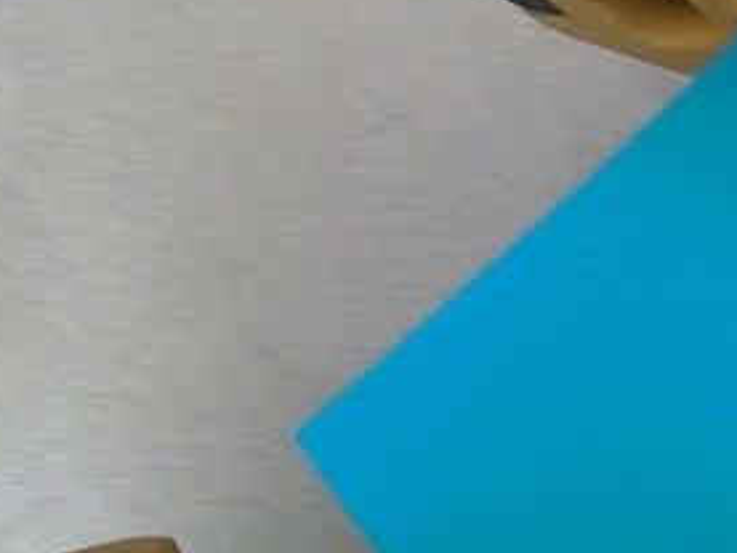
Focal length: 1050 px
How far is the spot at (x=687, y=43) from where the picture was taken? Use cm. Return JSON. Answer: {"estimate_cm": 9.9}
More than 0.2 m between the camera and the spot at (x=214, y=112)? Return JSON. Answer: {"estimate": false}
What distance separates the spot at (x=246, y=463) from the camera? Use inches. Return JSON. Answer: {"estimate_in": 5.6}
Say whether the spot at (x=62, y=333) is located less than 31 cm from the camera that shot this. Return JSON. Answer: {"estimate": true}
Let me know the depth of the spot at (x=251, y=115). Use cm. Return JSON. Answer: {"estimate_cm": 15.5}
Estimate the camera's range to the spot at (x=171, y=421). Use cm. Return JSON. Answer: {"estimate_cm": 14.5}
